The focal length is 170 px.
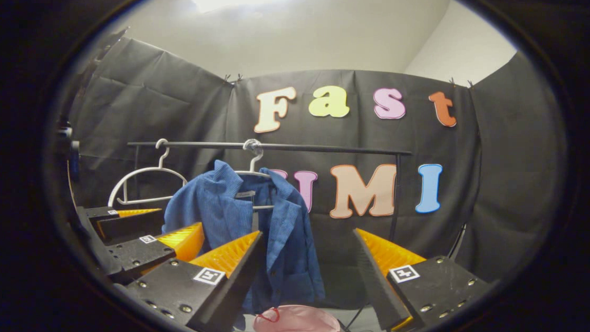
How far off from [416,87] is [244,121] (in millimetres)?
1193

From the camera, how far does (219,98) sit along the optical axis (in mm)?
1066

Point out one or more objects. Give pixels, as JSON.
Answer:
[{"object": "pink hamper", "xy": [297, 326]}]

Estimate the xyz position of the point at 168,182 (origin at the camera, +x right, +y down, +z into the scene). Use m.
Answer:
(-0.782, 0.118, 0.814)

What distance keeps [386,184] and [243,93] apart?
1.203 m

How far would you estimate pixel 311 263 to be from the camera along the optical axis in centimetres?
44.0

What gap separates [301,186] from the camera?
886 mm

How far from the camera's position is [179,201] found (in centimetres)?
24.9

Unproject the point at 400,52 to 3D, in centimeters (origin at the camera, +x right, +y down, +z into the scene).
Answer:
(158.7, -199.8, 162.7)

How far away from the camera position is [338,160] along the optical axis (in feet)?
2.761

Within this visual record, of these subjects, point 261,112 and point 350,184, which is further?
point 261,112

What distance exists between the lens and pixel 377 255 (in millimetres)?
97

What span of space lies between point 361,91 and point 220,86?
1029 mm

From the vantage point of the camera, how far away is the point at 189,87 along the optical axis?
843 millimetres

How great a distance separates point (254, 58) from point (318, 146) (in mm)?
2261

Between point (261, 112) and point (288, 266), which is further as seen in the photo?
point (261, 112)

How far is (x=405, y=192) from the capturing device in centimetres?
71.0

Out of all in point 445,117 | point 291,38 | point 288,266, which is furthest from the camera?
point 291,38
